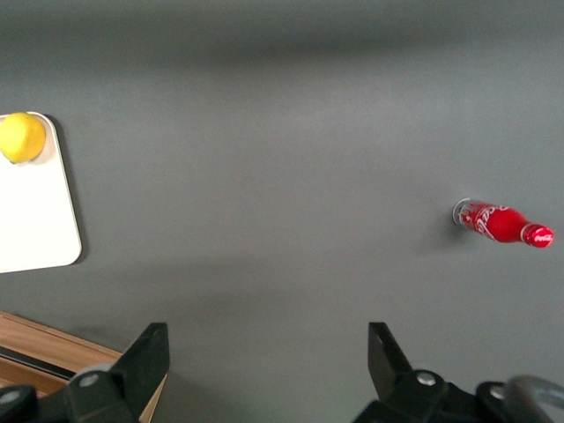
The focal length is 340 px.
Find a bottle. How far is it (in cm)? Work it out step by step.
Location: (502, 224)
Edges: (497, 241), (508, 207)
Size in the image = sqrt((508 - 497)^2 + (241 - 207)^2) = 36 px
Physical size: about 5.0 cm
Distance from the camera = focal length * physical size / size in the image = 340 * 5.0 / 36 = 47.2 cm
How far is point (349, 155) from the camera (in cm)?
57.7
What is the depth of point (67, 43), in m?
0.547
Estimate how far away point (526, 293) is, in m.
0.617
